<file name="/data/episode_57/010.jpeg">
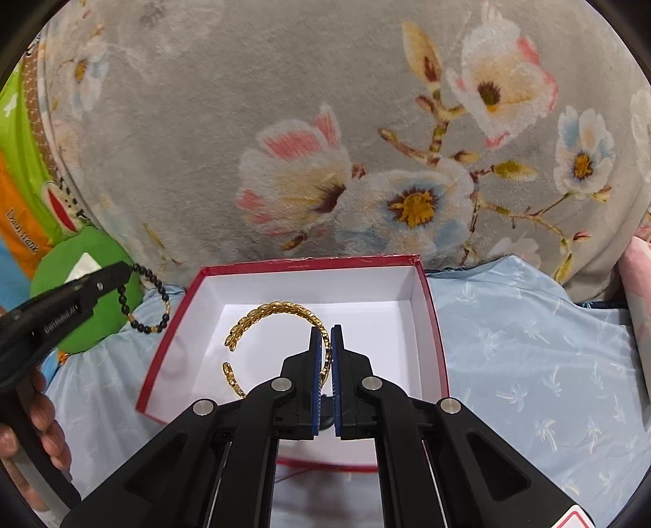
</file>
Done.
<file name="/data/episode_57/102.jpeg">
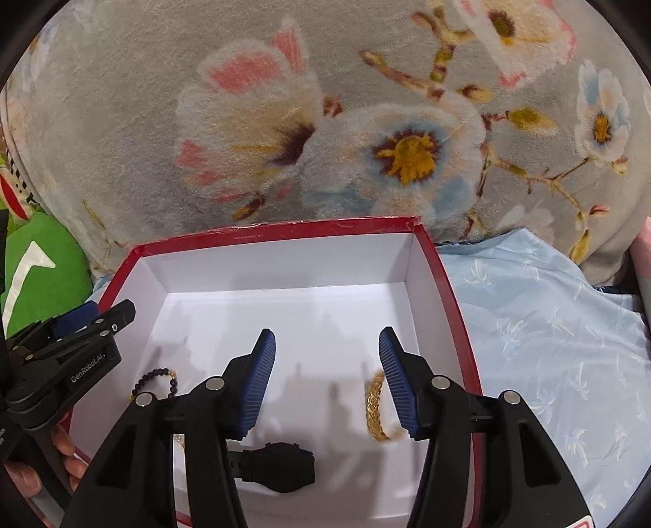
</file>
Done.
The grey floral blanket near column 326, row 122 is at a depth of 215 mm.
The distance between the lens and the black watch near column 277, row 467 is 148 mm.
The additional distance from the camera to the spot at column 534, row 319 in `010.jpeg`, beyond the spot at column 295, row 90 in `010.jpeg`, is 66 mm.
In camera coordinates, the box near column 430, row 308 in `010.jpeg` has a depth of 254 mm.
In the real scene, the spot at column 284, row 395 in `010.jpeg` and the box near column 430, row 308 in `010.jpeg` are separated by 220 mm, point to point.
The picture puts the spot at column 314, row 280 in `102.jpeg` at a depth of 278 mm.
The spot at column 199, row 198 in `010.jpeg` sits 353 mm from the camera.
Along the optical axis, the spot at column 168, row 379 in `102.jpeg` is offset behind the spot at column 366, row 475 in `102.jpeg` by 68 mm.
